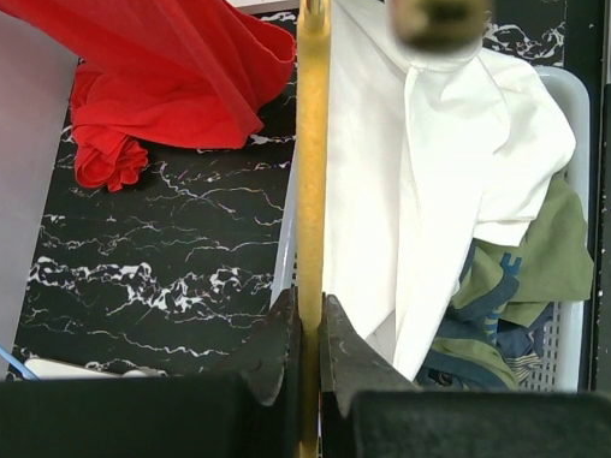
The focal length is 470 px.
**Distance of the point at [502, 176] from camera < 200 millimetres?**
no

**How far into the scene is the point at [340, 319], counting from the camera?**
~113 millimetres

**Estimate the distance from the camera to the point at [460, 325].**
~389 millimetres

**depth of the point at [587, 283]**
~350 millimetres

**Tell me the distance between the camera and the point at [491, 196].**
~316 millimetres

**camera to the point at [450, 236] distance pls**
~289 millimetres

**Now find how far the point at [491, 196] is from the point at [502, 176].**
~16 millimetres

